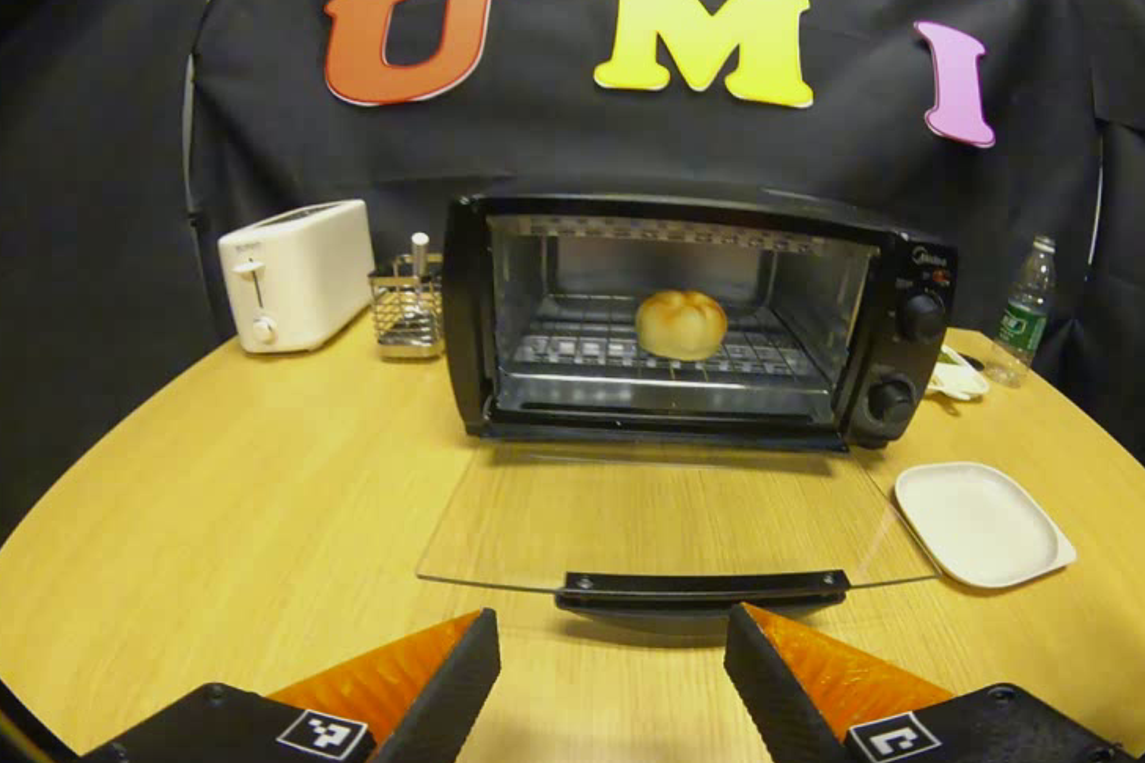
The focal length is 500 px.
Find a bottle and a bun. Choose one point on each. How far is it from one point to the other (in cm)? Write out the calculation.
Bottle: pixel (1018, 334), depth ≈ 44.9 cm
Bun: pixel (683, 321), depth ≈ 36.5 cm
Gap in the image plane ≈ 41.9 cm
Depth gap = 44.9 − 36.5 = 8.4 cm
Straight-line distance = √(gap in the image plane² + depth gap²) = √(41.9² + 8.4²) = 42.7 cm
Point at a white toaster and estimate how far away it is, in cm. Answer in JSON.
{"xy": [298, 255], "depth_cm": 40.0}
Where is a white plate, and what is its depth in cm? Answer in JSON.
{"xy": [983, 526], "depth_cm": 27.6}
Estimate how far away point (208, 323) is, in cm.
66.0
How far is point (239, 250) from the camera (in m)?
0.37
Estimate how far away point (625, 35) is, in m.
0.53
